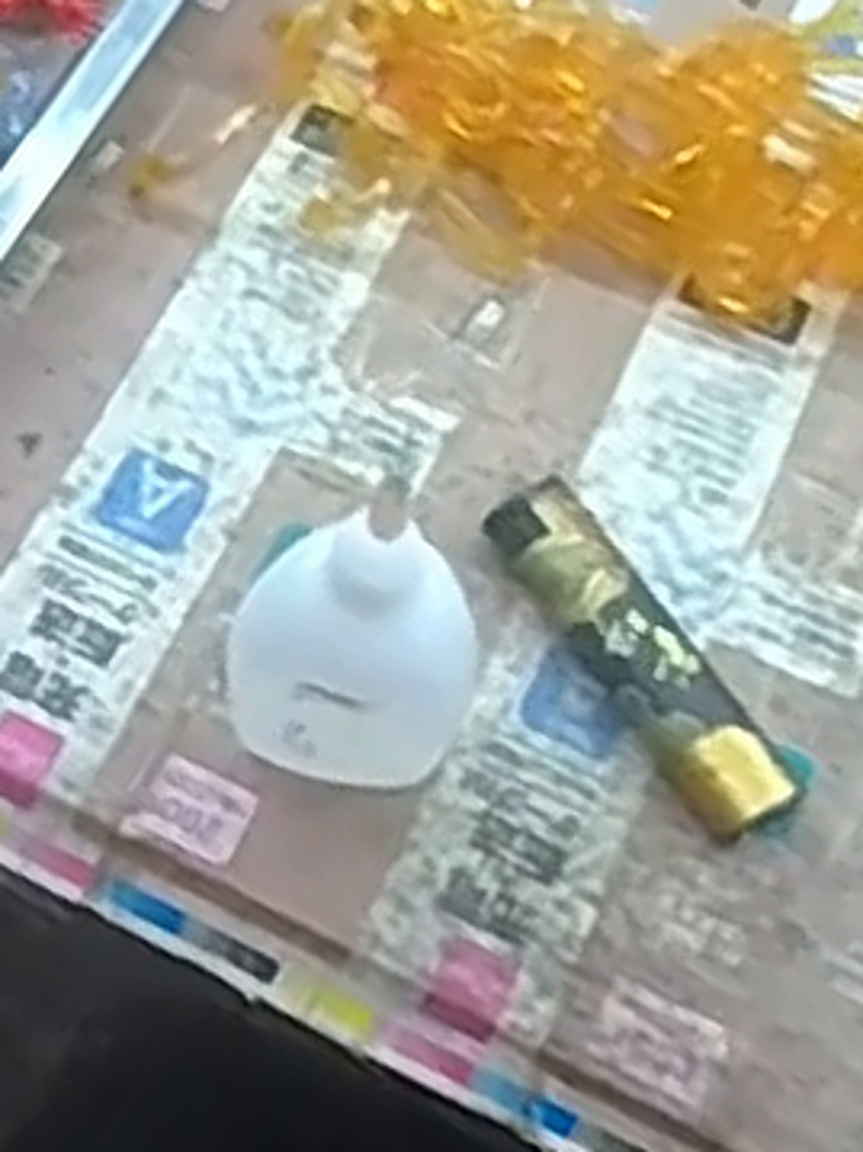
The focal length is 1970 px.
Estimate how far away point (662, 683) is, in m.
0.38
